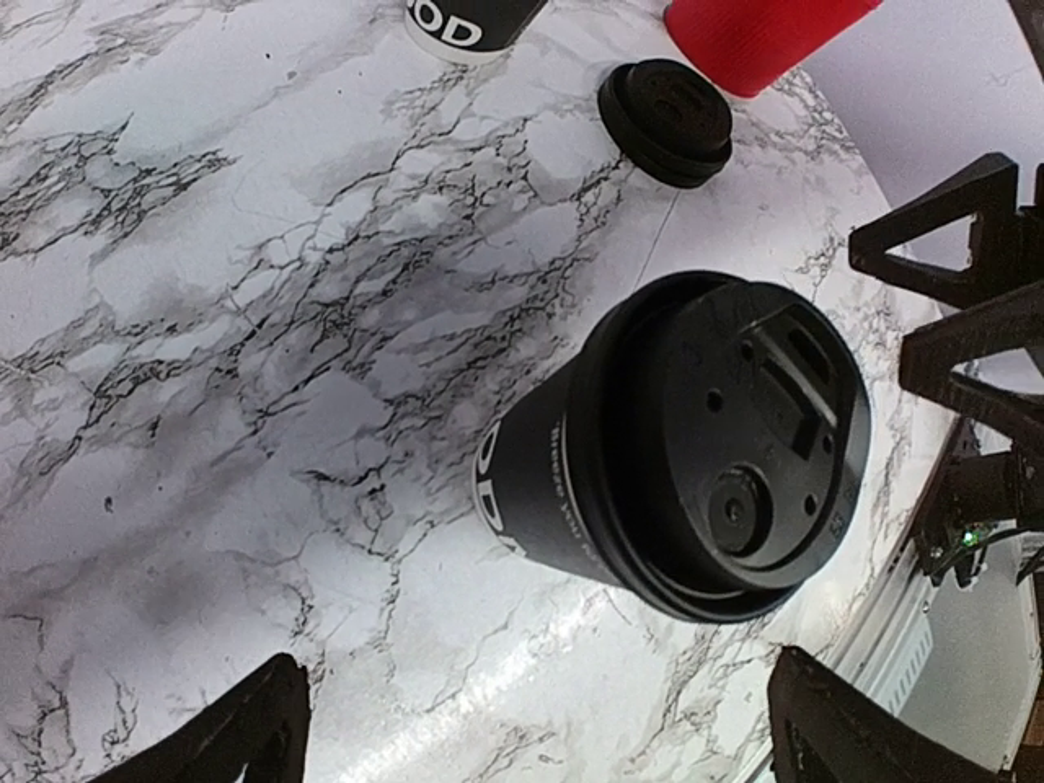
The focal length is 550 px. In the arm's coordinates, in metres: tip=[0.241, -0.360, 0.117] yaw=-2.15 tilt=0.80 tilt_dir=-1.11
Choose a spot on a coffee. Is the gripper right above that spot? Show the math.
Coffee: pixel (682, 468)
Spot straight below the gripper: (399, 613)
Error right in the picture ≈ 0.024 m
Error up in the picture ≈ 0.041 m
Picture right, in the arm's axes = (cos(yaw), sin(yaw)) = (cos(-2.15), sin(-2.15)) = (-0.547, -0.837)
Picture up, in the arm's axes = (-sin(yaw), cos(yaw)) = (0.837, -0.547)
Move = error right * picture right + error up * picture up = 0.024 * (-0.547, -0.837) + 0.041 * (0.837, -0.547) = (0.021, -0.043) m
Target = tip + move = (0.241, -0.360) + (0.021, -0.043) = (0.262, -0.403) m
Distance to move = sqrt(0.021^2 + (-0.043)^2) = 0.048 m
Lined up (within 0.02 m)? 0.048 >= 0.02, so no
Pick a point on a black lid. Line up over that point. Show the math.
Black lid: pixel (664, 115)
Spot straight below the gripper: (399, 613)
Error right in the picture ≈ 0.127 m
Error up in the picture ≈ 0.252 m
Picture right, in the arm's axes = (cos(yaw), sin(yaw)) = (cos(-2.15), sin(-2.15)) = (-0.547, -0.837)
Picture up, in the arm's axes = (-sin(yaw), cos(yaw)) = (0.837, -0.547)
Move = error right * picture right + error up * picture up = 0.127 * (-0.547, -0.837) + 0.252 * (0.837, -0.547) = (0.141, -0.244) m
Target = tip + move = (0.241, -0.360) + (0.141, -0.244) = (0.382, -0.604) m
Distance to move = sqrt(0.141^2 + (-0.244)^2) = 0.282 m
Lined up before moving (within 0.02 m)? 0.282 >= 0.02, so no
